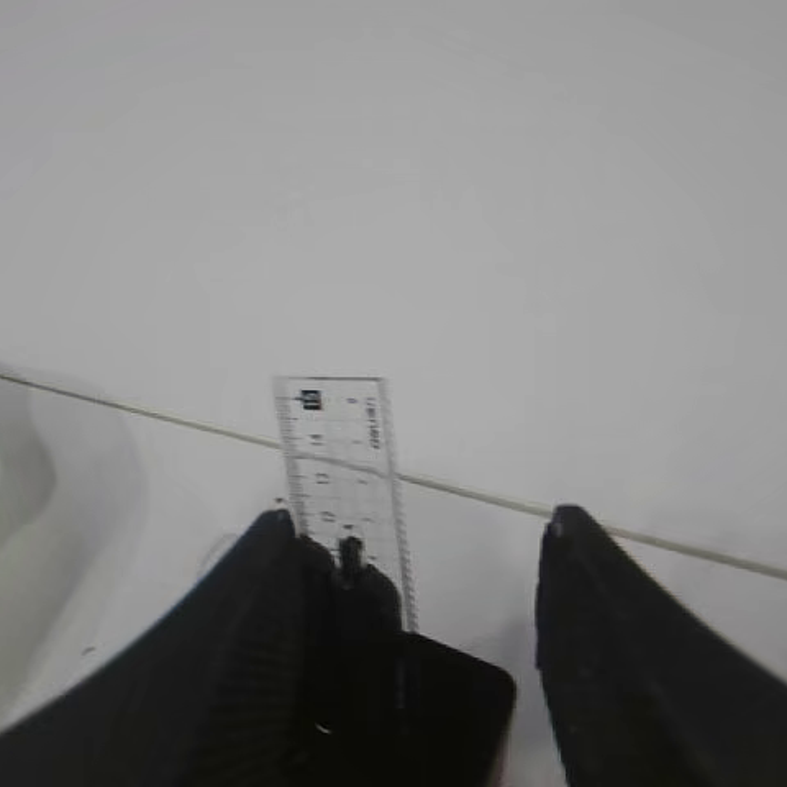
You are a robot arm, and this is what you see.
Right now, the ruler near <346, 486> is 66 mm from the gripper tips.
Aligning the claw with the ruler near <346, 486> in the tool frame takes 15 mm to the left and 29 mm down.
